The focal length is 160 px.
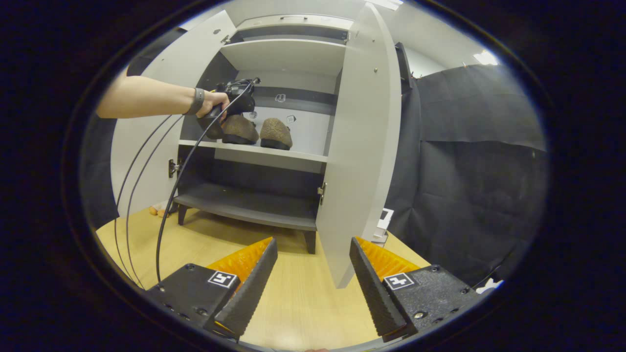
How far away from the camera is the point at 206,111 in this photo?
0.744ft

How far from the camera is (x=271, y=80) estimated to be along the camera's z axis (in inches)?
22.21

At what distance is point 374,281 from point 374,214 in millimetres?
82

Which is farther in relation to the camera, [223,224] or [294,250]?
[223,224]

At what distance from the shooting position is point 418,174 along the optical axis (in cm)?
94.8

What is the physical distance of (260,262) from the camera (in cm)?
9.6

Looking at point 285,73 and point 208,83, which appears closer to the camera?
point 208,83

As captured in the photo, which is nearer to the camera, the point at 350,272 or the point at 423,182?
the point at 350,272

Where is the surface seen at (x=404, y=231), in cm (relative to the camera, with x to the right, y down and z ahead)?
(72.0, 46.8, 102.6)

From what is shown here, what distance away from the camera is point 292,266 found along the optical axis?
0.34 meters

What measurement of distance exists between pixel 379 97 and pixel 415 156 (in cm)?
103.6

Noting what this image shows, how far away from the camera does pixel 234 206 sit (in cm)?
40.9

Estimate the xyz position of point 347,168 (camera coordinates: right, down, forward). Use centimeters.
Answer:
(5.0, -1.8, 22.6)

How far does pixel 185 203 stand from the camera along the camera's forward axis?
1.149 feet

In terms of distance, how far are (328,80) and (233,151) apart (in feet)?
1.82

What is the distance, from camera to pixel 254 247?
117 mm

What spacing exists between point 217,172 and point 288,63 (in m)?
0.64

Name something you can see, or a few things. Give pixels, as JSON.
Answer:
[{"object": "wooden floor", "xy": [293, 302]}]
